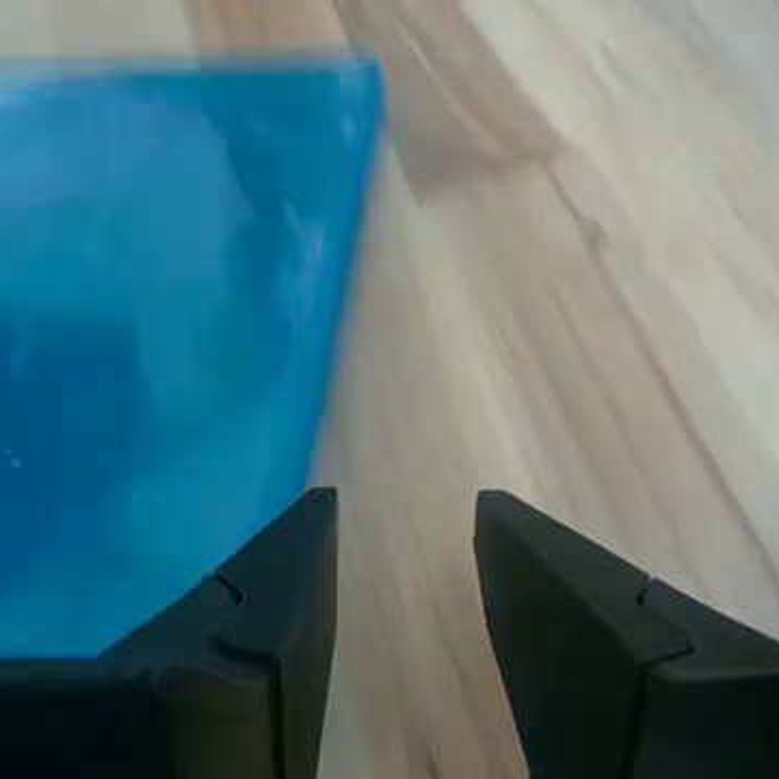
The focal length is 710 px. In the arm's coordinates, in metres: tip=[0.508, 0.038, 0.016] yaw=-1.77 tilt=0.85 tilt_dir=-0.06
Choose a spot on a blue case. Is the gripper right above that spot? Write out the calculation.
Blue case: pixel (5, 444)
Spot straight below the gripper: (419, 556)
Offset right in the picture ≈ -0.088 m
Offset up in the picture ≈ 0.026 m
Picture right, in the arm's axes = (cos(yaw), sin(yaw)) = (cos(-1.77), sin(-1.77)) = (-0.198, -0.980)
Picture up, in the arm's axes = (-sin(yaw), cos(yaw)) = (0.980, -0.198)
Move = offset right × picture right + offset up × picture up = -0.088 × (-0.198, -0.980) + 0.026 × (0.980, -0.198) = (0.043, 0.081) m
New position = tip + move = (0.508, 0.038) + (0.043, 0.081) = (0.551, 0.119) m
Distance to move = √(0.043² + 0.081²) = 0.092 m
Lined up (within 0.02 m)? 0.092 ≥ 0.02, so no
